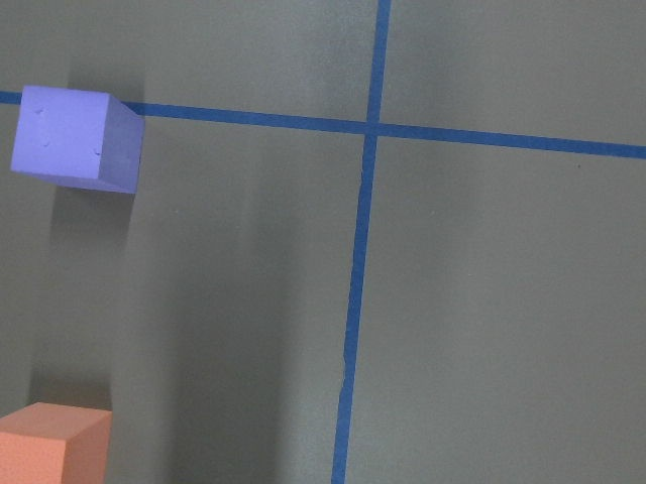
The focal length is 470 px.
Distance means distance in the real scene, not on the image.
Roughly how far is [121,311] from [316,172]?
0.19m

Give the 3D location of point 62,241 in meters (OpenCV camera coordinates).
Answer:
(-0.208, 0.001, 0.371)

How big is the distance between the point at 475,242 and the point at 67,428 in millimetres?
325

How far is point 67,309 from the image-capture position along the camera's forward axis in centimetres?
36.7

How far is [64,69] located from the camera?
38.0 cm

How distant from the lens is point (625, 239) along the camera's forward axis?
0.36 meters

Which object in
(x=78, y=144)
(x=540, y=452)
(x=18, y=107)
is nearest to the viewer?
(x=78, y=144)

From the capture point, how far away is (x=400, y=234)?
0.37 m

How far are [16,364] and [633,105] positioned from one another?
0.53 meters

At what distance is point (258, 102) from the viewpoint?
0.38m

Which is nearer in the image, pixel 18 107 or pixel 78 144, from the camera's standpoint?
pixel 78 144

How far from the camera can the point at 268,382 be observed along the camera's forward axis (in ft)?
1.18

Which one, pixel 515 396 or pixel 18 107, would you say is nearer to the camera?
pixel 515 396

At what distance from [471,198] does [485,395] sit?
0.15m

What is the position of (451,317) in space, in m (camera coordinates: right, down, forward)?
(0.099, 0.060, 0.361)

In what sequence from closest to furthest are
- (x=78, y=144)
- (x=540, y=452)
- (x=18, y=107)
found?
(x=78, y=144), (x=540, y=452), (x=18, y=107)

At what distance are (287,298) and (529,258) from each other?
0.628 feet

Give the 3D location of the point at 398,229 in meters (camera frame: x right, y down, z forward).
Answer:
(0.059, -0.009, 0.366)

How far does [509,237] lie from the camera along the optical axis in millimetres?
364

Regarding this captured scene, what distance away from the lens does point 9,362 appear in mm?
365

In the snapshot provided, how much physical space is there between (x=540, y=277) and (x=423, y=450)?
161 millimetres

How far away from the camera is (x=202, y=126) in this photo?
0.37 meters

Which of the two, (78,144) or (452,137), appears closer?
(78,144)
